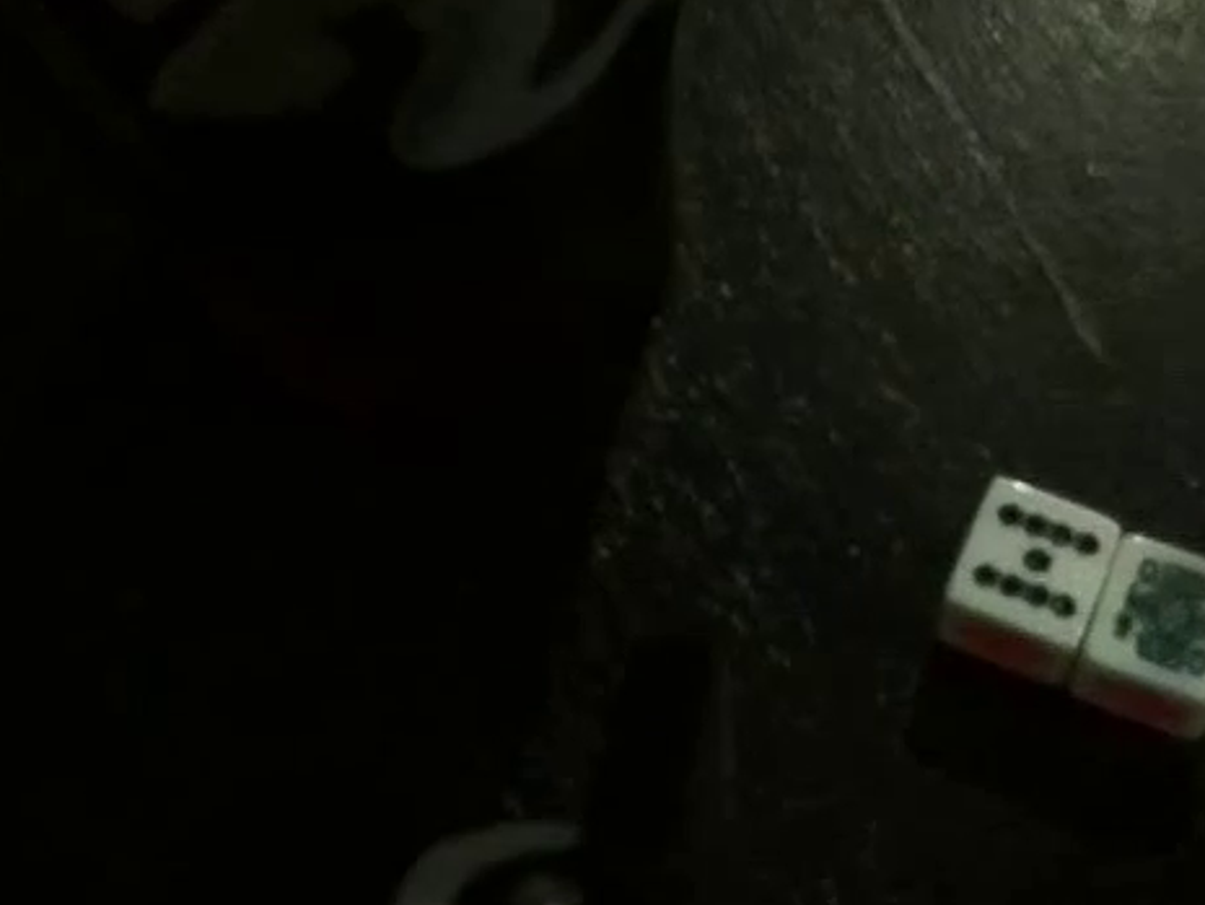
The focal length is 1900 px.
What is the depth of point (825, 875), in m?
0.208
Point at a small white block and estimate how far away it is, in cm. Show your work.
Pixel: (1040, 540)
Endpoints: (995, 664), (1060, 498)
Size in pixels = √((1060 − 995)² + (664 − 498)²) = 178 px
True size ≈ 2.0 cm
Depth = focal length × true size / size in pixels = 1900 × 2.0 / 178 = 21.3 cm
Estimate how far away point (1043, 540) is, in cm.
20.6
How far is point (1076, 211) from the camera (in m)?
0.239
